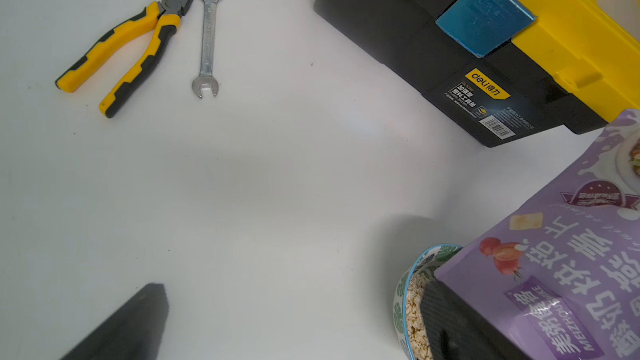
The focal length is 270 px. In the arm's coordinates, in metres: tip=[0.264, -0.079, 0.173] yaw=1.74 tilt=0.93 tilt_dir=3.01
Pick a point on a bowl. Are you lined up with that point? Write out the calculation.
Bowl: at (438, 254)
Spot straight below the gripper: (225, 274)
Error right in the picture ≈ 0.206 m
Error up in the picture ≈ 0.017 m
Picture right, in the arm's axes = (cos(yaw), sin(yaw)) = (cos(1.74), sin(1.74)) = (-0.168, 0.986)
Picture up, in the arm's axes = (-sin(yaw), cos(yaw)) = (-0.986, -0.168)
Move = error right × picture right + error up × picture up = 0.206 × (-0.168, 0.986) + 0.017 × (-0.986, -0.168) = (-0.051, 0.200) m
Goal = tip + move = (0.264, -0.079) + (-0.051, 0.200) = (0.213, 0.121) m
Distance to move = √((-0.051)² + 0.200²) = 0.206 m
Lined up (within 0.02 m)? 0.206 ≥ 0.02, so no
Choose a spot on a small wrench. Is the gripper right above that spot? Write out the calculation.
Small wrench: at (203, 82)
Spot straight below the gripper: (225, 274)
Error right in the picture ≈ -0.040 m
Error up in the picture ≈ 0.172 m
Picture right, in the arm's axes = (cos(yaw), sin(yaw)) = (cos(1.74), sin(1.74)) = (-0.168, 0.986)
Picture up, in the arm's axes = (-sin(yaw), cos(yaw)) = (-0.986, -0.168)
Move = error right × picture right + error up × picture up = -0.040 × (-0.168, 0.986) + 0.172 × (-0.986, -0.168) = (-0.163, -0.068) m
Goal = tip + move = (0.264, -0.079) + (-0.163, -0.068) = (0.101, -0.147) m
Distance to move = √((-0.163)² + (-0.068)²) = 0.177 m
Lined up (within 0.02 m)? 0.177 ≥ 0.02, so no
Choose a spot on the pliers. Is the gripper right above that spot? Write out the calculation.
Pliers: at (161, 15)
Spot straight below the gripper: (225, 274)
Error right in the picture ≈ -0.091 m
Error up in the picture ≈ 0.233 m
Picture right, in the arm's axes = (cos(yaw), sin(yaw)) = (cos(1.74), sin(1.74)) = (-0.168, 0.986)
Picture up, in the arm's axes = (-sin(yaw), cos(yaw)) = (-0.986, -0.168)
Move = error right × picture right + error up × picture up = -0.091 × (-0.168, 0.986) + 0.233 × (-0.986, -0.168) = (-0.214, -0.129) m
Goal = tip + move = (0.264, -0.079) + (-0.214, -0.129) = (0.050, -0.208) m
Distance to move = √((-0.214)² + (-0.129)²) = 0.250 m
Lined up (within 0.02 m)? 0.250 ≥ 0.02, so no
